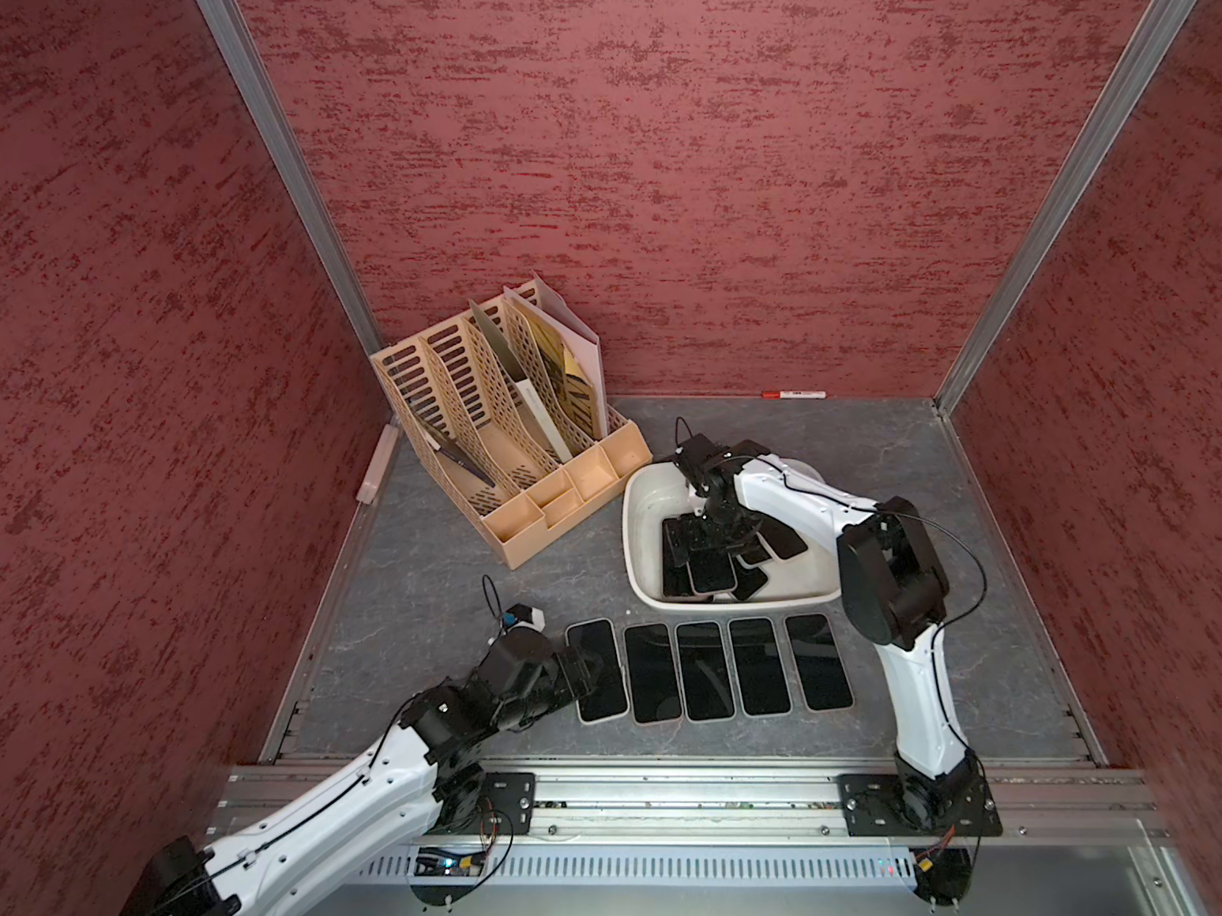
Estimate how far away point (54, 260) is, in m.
0.538
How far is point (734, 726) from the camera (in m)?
0.825
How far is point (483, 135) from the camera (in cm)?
85.1
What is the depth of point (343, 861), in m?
0.544
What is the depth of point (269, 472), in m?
0.847
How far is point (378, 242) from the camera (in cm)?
98.8
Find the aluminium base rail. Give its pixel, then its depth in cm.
(584, 827), 74.8 cm
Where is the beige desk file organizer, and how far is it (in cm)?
(492, 392), 107.4 cm
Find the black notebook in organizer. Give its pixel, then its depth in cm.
(449, 446), 112.5 cm
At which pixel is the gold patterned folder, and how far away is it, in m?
(577, 371), 0.924 m
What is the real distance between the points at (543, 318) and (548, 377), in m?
0.134
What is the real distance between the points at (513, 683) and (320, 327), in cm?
71.1
